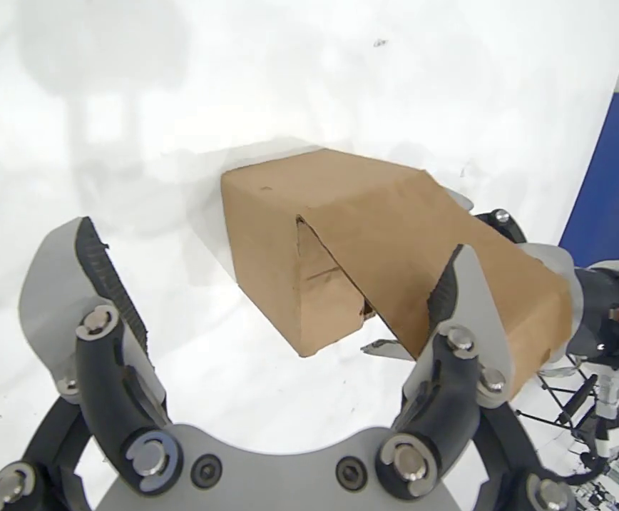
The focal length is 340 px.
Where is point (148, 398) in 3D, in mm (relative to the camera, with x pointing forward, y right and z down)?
(74, -36, 32)

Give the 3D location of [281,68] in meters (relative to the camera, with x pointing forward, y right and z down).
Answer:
(0.193, -0.016, -0.110)

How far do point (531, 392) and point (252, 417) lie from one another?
160.68 inches

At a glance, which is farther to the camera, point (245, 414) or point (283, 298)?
point (245, 414)

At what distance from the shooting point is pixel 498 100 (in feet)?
1.054

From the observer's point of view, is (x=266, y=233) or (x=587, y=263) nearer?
(x=266, y=233)

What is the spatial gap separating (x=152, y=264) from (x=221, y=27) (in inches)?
5.42

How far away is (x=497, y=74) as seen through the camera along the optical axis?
0.306m

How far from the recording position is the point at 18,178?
0.142 metres

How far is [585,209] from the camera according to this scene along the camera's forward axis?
554 millimetres

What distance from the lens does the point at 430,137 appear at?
0.290 m

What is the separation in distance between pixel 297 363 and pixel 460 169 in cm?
23.5

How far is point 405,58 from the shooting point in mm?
241

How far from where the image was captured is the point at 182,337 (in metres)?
0.231

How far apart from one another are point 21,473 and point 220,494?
0.149 ft

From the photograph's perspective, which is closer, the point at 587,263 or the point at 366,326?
the point at 366,326

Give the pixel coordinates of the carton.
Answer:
(346, 235)

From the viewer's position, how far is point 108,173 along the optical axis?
164 mm
